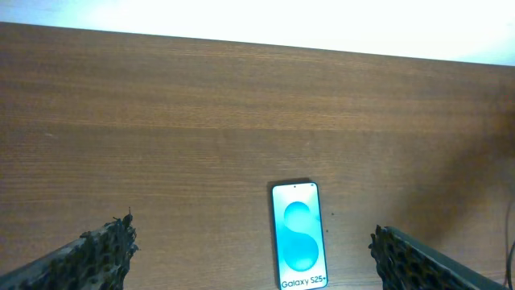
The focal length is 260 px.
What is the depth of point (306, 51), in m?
0.460
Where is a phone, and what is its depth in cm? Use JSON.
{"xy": [295, 201], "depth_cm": 40.3}
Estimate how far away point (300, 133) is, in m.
0.434
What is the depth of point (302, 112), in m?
0.441
